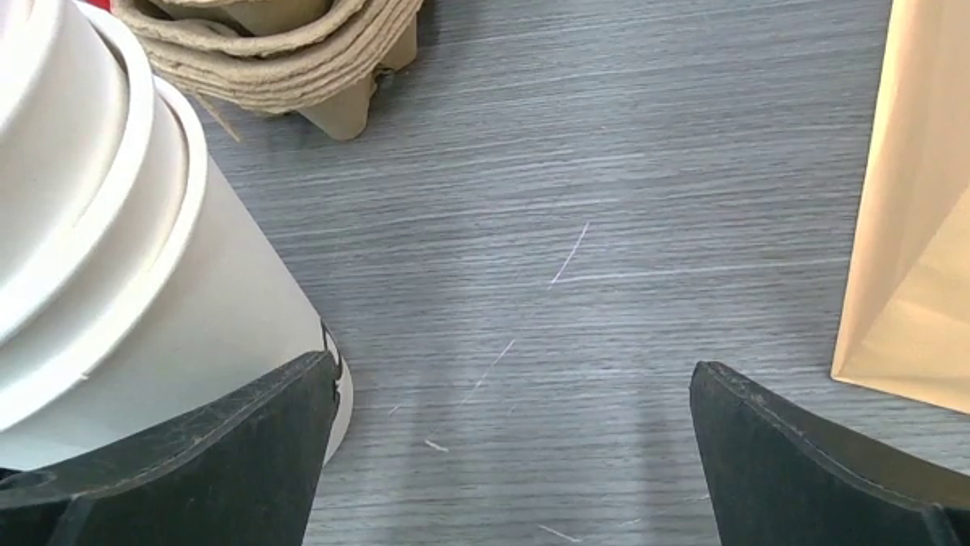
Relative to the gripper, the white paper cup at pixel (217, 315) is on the left.
